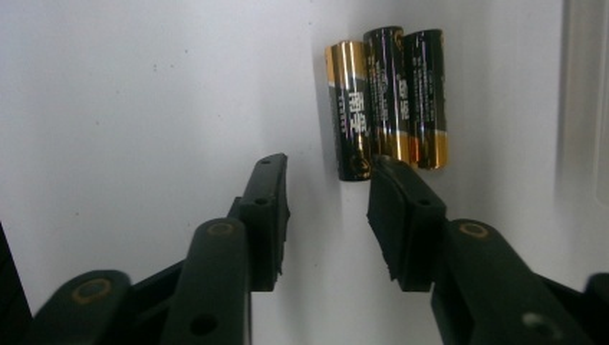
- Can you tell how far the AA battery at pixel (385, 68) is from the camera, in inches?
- about 4.2in
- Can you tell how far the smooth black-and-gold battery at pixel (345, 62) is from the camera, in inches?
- about 4.3in
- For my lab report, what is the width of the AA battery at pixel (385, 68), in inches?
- about 0.5in
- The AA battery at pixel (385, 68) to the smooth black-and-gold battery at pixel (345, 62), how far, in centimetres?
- about 1.4cm
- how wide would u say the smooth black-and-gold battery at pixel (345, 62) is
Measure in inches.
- about 0.5in
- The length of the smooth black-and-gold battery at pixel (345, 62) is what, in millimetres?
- about 49mm
